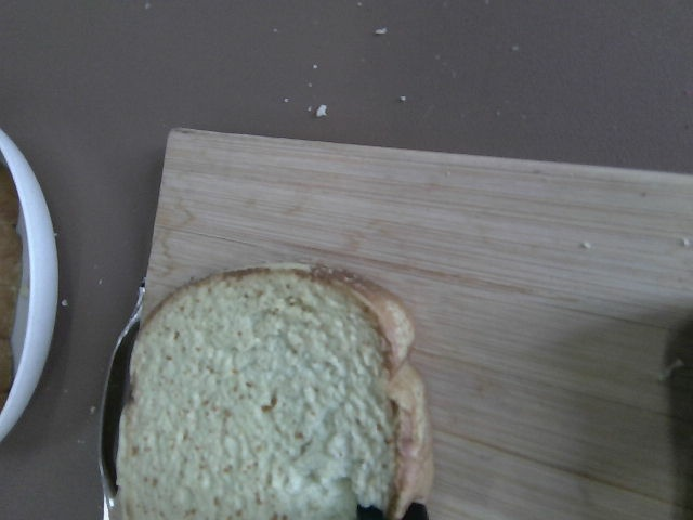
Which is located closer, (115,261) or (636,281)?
(636,281)

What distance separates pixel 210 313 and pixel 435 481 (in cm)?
9.2

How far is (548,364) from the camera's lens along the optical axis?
146mm

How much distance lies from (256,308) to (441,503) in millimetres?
85

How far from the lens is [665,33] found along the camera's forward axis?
15.4 cm

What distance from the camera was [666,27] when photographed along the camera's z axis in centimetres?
15.4

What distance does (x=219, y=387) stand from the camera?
16.9 centimetres

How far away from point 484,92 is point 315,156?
0.063m

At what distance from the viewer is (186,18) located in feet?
0.748

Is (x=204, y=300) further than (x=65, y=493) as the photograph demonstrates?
No

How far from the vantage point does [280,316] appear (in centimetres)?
16.1

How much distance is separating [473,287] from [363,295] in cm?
3.5

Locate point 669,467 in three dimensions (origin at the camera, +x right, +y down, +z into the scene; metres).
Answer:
(0.087, 0.056, 0.134)

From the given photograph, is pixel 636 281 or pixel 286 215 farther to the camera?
pixel 286 215

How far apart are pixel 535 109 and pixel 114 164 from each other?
0.190 meters

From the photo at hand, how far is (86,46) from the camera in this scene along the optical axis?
25.3 centimetres

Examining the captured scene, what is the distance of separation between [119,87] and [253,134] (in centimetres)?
8.3

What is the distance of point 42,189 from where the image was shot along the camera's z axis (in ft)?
0.849

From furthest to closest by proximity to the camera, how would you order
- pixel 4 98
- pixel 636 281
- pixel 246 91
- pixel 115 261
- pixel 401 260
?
pixel 4 98 → pixel 115 261 → pixel 246 91 → pixel 401 260 → pixel 636 281

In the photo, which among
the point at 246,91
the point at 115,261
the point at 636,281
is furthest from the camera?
the point at 115,261

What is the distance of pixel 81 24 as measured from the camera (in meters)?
0.255

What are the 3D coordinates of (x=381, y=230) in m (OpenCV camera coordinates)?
(0.011, -0.009, 0.169)

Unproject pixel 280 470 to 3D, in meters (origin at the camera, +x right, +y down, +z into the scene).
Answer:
(-0.021, 0.066, 0.156)
